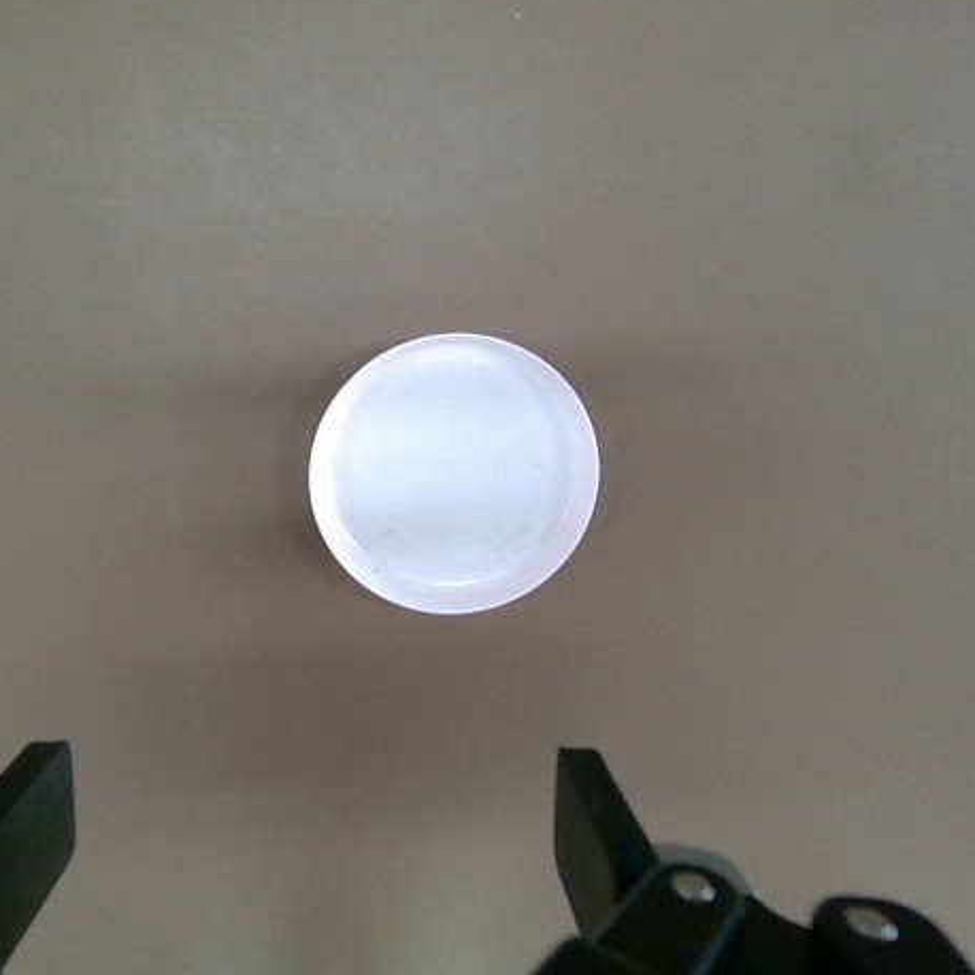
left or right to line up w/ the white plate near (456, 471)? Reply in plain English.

With the gripper as reference, the white plate near (456, 471) sits to the right.

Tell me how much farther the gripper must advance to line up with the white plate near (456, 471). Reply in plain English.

The fingertips would come level with the white plate near (456, 471) after a forward move of 37.9 centimetres.

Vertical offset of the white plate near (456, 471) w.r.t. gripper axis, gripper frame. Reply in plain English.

The TCP, moving up or down in the tool frame to center on the white plate near (456, 471), needs to go 1.3 centimetres up.

